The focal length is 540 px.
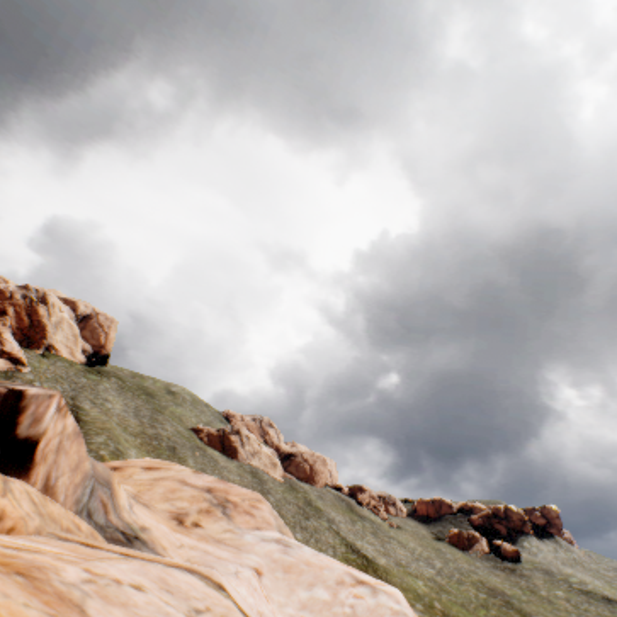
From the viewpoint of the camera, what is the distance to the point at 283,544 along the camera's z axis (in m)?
22.2

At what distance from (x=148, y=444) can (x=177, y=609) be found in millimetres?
76473

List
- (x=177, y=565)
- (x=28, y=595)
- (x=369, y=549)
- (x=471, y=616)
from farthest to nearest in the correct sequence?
1. (x=369, y=549)
2. (x=471, y=616)
3. (x=177, y=565)
4. (x=28, y=595)

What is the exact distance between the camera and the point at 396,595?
65.3 ft

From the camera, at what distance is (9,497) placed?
30.7 feet

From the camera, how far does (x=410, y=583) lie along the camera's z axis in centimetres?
6422

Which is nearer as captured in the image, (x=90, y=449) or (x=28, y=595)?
(x=28, y=595)

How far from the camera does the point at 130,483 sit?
976 inches

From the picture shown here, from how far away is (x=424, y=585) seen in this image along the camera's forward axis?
65.4 m

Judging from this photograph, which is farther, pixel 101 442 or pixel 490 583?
pixel 490 583

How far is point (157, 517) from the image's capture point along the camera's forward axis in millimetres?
20472

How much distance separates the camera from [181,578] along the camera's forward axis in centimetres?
874

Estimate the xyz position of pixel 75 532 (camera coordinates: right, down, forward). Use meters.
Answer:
(-4.57, 4.54, 11.11)

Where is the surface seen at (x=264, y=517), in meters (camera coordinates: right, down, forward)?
(-1.87, 9.62, 24.51)

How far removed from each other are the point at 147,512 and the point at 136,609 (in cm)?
1413

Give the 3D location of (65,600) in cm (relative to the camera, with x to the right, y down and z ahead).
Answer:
(-272, 335, 629)

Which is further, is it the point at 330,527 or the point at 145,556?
the point at 330,527

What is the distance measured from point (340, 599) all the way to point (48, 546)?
44.2ft

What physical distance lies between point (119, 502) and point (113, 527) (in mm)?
2185

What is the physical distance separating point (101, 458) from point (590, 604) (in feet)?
230

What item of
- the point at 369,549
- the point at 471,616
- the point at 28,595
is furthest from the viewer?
the point at 369,549

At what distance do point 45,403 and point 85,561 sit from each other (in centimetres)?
528

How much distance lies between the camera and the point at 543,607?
68.8 metres
